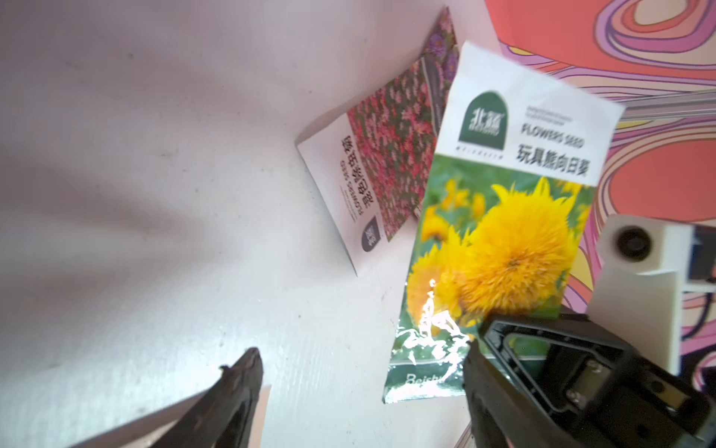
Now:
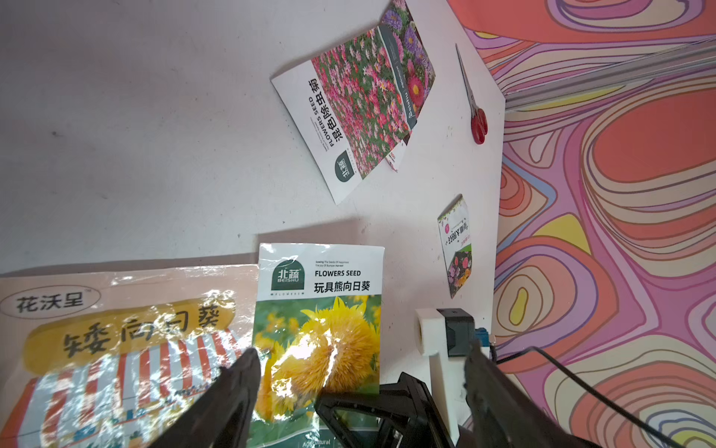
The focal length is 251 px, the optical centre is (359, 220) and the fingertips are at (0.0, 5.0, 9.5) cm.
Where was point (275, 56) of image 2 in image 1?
[303, 111]
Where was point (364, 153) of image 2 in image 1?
[393, 212]
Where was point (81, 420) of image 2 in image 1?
out of view
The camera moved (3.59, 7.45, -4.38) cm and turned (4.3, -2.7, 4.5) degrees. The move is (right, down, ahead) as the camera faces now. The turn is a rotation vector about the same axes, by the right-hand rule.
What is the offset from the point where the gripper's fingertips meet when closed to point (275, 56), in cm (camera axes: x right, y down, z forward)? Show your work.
Match in image 1: (303, 111)
Lens distortion: small
Without the rotation = (303, 111) rotated by (-4.3, 2.7, -4.5) degrees = (309, 138)
Parallax in y = 138 - 56 = 82 px
Pixels from centre = 138 - 220 = -82 px
Depth = (focal length * move down - pixels from centre * move ahead) / parallax = (251 * 7.45 - (-82) * (-4.38)) / 82 = (1869.95 - 359.16) / 82 = 1510.79 / 82 = 18.4 cm
Right of the camera ≈ -6.2 cm
Down from the camera ≈ -11.2 cm
From the fingertips = (right, down, depth) - fingertips = (-6.2, -11.2, 18.4) - (0.0, 5.0, 9.5) = (-6.2, -16.2, 8.9) cm
Between the fingers? no
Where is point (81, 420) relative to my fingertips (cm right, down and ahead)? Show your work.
Match in image 1: out of view, so can't triangulate
Depth ≈ 12.6 cm
Right of the camera ≈ -14.0 cm
Down from the camera ≈ 9.4 cm
From the fingertips = (right, down, depth) - fingertips = (-14.0, 9.4, 12.6) - (0.0, 5.0, 9.5) = (-14.0, 4.4, 3.1) cm
Between the fingers? no
